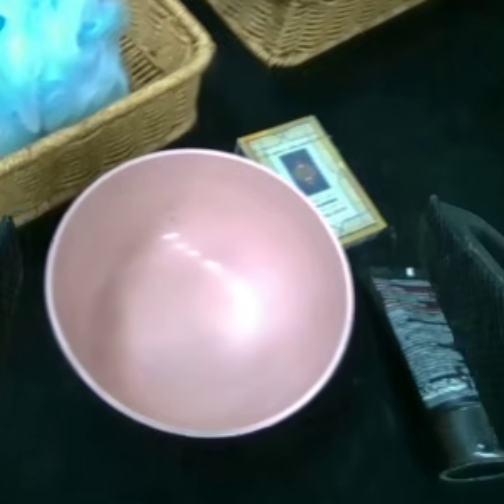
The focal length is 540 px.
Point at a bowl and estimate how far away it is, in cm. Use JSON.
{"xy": [200, 293], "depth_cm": 32.2}
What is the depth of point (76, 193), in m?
0.350
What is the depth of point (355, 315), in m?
0.337
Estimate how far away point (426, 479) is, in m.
0.299
